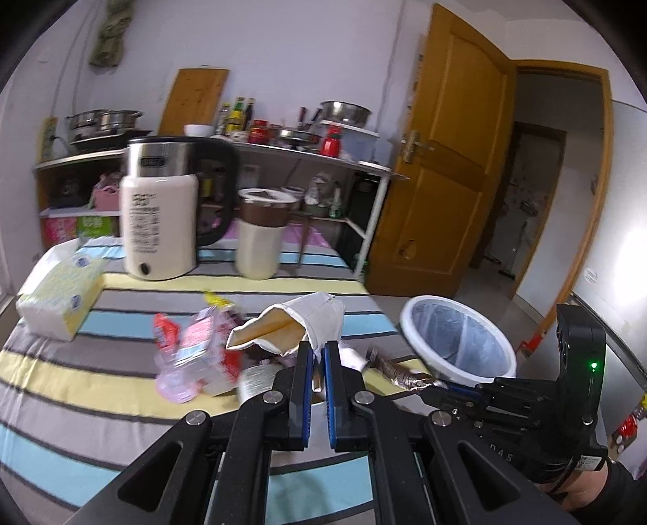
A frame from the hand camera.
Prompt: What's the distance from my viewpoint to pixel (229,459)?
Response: Looks like 4cm.

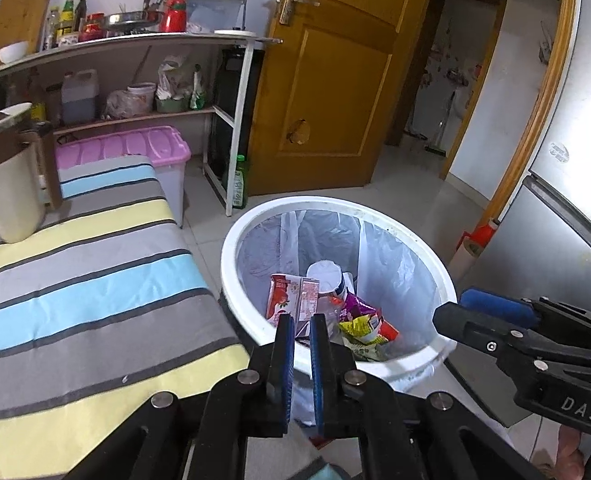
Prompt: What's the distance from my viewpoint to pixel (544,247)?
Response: Looks like 46cm.

